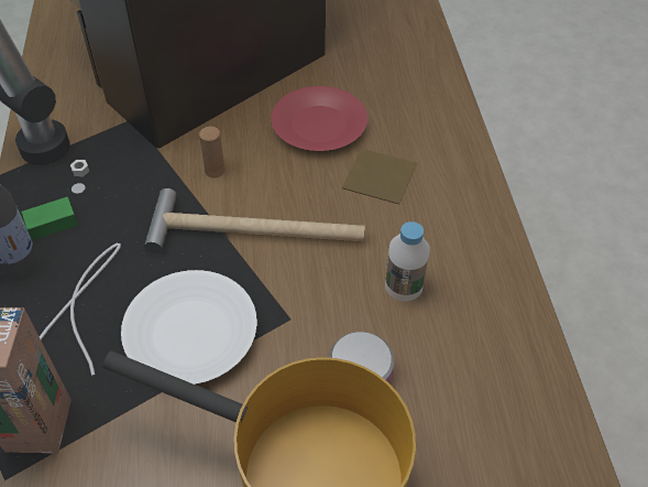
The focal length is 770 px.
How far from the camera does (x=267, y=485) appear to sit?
36.41 inches

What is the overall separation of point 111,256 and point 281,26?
1.640 ft

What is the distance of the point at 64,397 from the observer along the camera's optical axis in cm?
96.7

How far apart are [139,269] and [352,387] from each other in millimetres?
388

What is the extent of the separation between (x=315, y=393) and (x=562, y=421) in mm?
317

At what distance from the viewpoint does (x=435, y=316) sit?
42.77 inches

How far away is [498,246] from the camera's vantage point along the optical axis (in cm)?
116.8

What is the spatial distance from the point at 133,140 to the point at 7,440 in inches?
22.47

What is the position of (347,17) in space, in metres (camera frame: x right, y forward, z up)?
(0.046, 1.537, 0.454)

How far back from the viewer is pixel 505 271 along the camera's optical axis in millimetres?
1138

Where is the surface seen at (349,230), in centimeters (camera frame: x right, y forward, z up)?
(3.8, 115.2, 1.9)

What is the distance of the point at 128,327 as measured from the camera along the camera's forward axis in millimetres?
1043

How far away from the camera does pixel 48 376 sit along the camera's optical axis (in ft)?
2.985

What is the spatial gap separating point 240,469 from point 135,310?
0.333 m

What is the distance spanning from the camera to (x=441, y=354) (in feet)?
3.439

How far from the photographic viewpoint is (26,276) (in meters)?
1.118

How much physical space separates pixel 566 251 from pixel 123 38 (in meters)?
1.644

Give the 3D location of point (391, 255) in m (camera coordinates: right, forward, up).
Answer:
(0.091, 1.048, -0.016)
